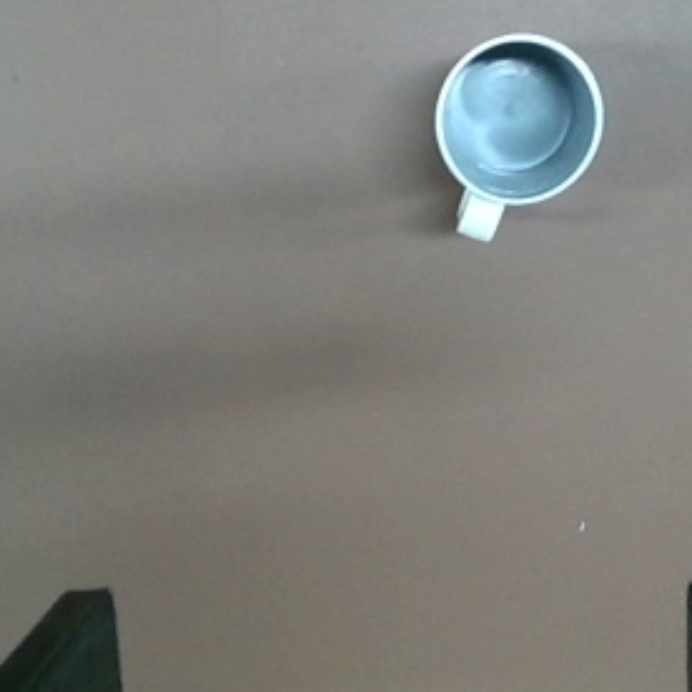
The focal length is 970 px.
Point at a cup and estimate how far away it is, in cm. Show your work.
Position in the image: (522, 104)
Endpoints: (501, 39), (538, 203)
Span in pixels = sqrt((538 - 501)^2 + (203 - 39)^2) = 168 px
True span: about 9.6 cm
Distance from the camera = focal length * true span / span in pixels = 970 * 9.6 / 168 = 55.4 cm
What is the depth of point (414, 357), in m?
0.595
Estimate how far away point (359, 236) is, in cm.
57.9
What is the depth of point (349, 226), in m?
0.578
